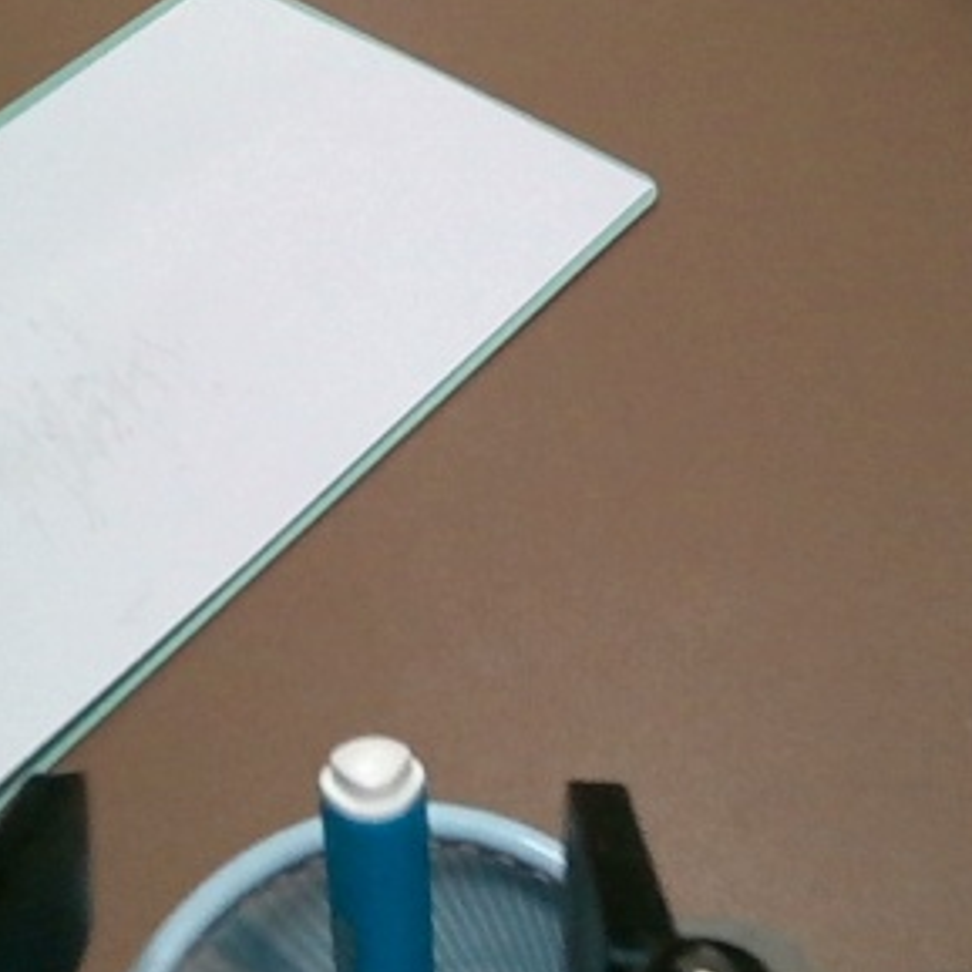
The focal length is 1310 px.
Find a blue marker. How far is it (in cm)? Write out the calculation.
Pixel: (378, 829)
Edges: (337, 959), (431, 953)
Size in pixels = √((431 − 337)² + (959 − 953)²) = 94 px
Actual size ≈ 1.4 cm
Distance = focal length × actual size / size in pixels = 1310 × 1.4 / 94 = 19.5 cm
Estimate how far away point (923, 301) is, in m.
0.374
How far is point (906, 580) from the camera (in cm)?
32.0
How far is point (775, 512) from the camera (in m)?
0.337
